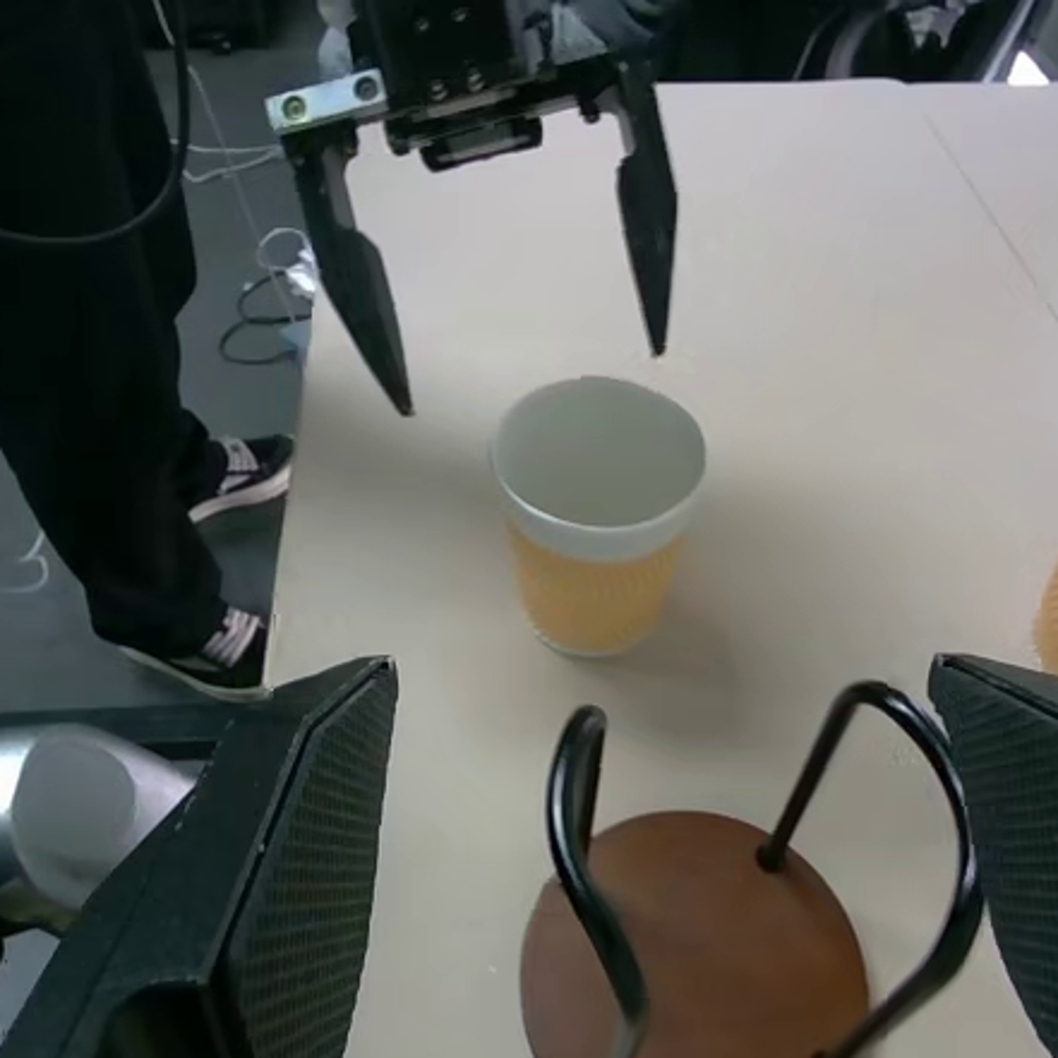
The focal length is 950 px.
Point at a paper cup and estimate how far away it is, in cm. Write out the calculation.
Position in the image: (598, 457)
Endpoints: (543, 638), (622, 382)
Size in pixels = sqrt((622 - 543)^2 + (638 - 382)^2) = 268 px
True size: about 9.9 cm
Distance = focal length * true size / size in pixels = 950 * 9.9 / 268 = 35.1 cm
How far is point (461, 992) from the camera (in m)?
0.29
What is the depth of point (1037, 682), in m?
0.09
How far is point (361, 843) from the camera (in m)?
0.09
